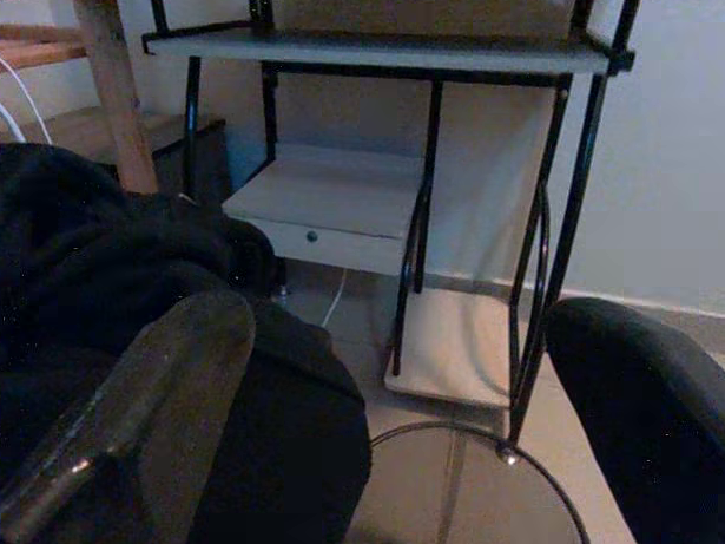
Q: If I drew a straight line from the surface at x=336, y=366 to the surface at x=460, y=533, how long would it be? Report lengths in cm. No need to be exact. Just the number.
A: 49
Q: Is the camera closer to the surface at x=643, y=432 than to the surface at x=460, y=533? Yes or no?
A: yes
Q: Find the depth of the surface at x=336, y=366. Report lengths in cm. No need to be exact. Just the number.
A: 26
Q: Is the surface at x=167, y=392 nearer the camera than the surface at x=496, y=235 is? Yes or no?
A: yes
